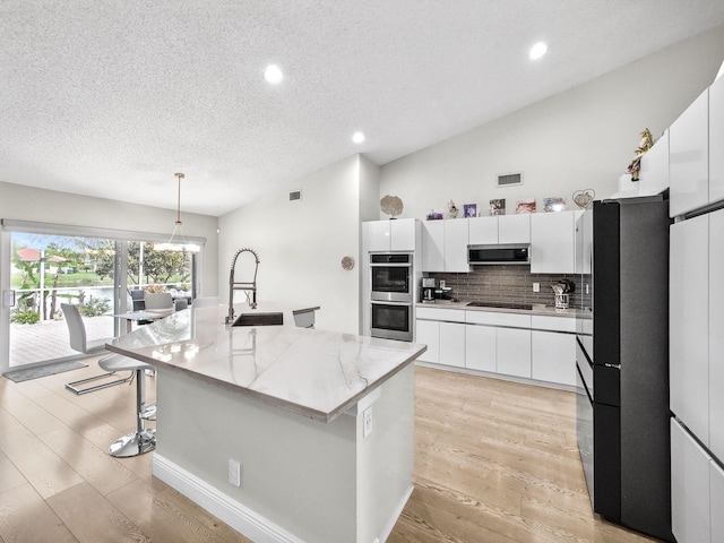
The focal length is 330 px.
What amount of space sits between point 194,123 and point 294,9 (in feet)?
5.57

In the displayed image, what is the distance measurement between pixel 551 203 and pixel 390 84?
2385 millimetres

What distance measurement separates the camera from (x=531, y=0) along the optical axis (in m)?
2.61

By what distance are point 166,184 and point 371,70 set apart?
11.1ft

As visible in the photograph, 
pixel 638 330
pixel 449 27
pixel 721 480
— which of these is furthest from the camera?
pixel 449 27

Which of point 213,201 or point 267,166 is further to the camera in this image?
point 213,201

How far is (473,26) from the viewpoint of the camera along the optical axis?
2.82m

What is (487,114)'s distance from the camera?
4375 millimetres

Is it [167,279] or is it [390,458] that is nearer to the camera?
[390,458]

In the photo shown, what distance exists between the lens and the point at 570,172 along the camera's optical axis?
13.4 feet

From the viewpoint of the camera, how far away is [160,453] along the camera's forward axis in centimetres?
205

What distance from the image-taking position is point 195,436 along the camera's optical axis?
71.8 inches

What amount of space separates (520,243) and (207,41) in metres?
3.76

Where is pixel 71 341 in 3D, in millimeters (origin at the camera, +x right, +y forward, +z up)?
(-2812, 3193, -674)

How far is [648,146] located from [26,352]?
23.4 feet

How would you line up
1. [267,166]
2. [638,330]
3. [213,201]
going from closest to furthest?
[638,330] → [267,166] → [213,201]

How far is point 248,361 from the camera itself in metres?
1.51

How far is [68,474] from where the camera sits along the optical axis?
2.13 m

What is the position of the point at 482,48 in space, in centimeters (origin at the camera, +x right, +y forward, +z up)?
(113, 309, 210)

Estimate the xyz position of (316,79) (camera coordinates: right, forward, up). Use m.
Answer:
(-0.45, 3.23, 1.88)

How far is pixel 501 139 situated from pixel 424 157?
3.58ft

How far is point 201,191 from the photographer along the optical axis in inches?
205

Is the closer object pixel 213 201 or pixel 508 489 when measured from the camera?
pixel 508 489
